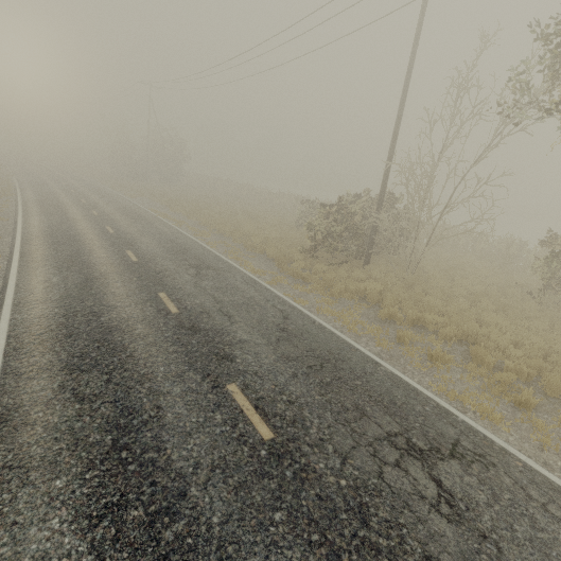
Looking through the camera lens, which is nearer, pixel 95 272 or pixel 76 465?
pixel 76 465

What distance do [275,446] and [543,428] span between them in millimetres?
5328

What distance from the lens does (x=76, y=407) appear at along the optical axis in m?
5.67

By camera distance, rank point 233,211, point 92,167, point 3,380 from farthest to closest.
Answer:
point 92,167 > point 233,211 > point 3,380

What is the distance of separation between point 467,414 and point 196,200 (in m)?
28.7

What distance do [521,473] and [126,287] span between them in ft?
34.1

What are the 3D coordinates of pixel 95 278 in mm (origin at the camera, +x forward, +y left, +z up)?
(11063, 5874, 67)

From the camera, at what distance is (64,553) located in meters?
3.66

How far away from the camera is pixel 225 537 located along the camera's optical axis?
3.86m

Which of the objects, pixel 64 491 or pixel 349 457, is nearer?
pixel 64 491

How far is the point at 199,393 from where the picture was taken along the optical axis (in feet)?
20.2

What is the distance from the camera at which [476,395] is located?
7.22m

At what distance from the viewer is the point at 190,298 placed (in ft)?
33.4

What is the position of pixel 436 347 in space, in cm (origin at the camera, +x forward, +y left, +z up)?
(927, -434, -186)

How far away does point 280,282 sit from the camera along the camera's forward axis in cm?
1302

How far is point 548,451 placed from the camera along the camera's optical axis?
589 cm

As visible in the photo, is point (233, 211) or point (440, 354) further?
point (233, 211)

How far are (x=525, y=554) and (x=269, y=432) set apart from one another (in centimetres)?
353

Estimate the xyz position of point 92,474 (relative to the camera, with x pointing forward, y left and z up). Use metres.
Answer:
(4.54, 2.46, -2.55)

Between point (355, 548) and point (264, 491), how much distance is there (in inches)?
49.7

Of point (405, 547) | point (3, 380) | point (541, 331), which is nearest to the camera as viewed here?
point (405, 547)

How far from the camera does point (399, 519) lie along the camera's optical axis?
4201 mm
